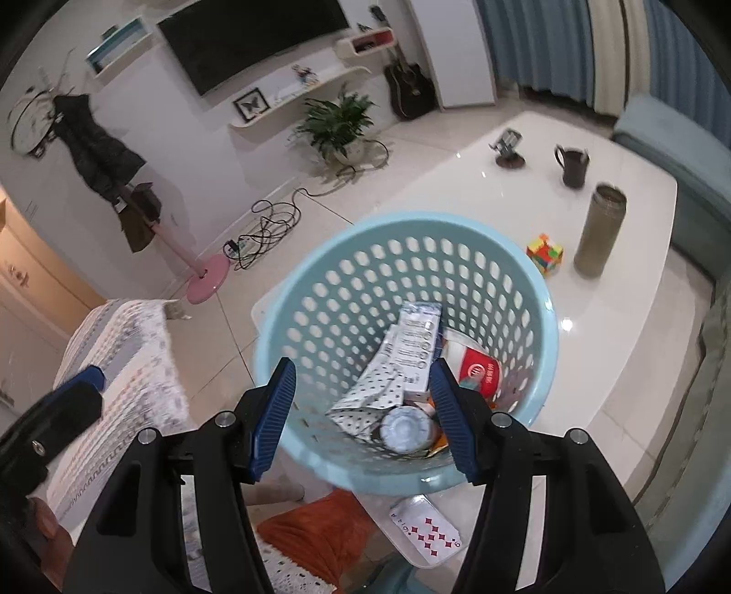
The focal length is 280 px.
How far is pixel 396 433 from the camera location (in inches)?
10.18

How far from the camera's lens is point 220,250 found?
1.720m

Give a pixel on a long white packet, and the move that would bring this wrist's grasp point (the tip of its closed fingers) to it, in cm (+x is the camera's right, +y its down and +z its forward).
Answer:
(418, 347), offset (6.7, 2.7, 21.6)

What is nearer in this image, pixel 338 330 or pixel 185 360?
pixel 338 330

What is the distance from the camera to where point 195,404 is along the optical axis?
1107mm

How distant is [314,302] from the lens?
12.74 inches

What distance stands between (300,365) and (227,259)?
1.530 meters

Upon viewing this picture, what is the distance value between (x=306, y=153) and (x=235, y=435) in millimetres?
2025

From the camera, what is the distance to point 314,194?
1683 millimetres

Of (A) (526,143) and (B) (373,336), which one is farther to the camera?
(A) (526,143)

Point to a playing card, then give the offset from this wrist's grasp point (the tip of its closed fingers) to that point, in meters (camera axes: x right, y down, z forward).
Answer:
[427, 533], offset (0.090, 0.303, 0.162)

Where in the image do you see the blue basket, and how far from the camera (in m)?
(539, 320), 0.192 m

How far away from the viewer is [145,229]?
1.131 m

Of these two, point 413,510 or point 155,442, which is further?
point 413,510

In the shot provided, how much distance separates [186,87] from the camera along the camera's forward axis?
1029 mm

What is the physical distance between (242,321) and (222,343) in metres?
0.156

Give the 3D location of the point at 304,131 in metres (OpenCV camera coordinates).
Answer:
(-0.379, -1.043, 1.529)

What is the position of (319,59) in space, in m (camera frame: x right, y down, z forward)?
(-0.299, -1.593, 1.368)

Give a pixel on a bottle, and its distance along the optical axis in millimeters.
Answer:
(404,427), 261 millimeters

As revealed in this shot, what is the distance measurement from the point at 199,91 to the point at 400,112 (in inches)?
58.91

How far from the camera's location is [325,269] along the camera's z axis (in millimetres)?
320
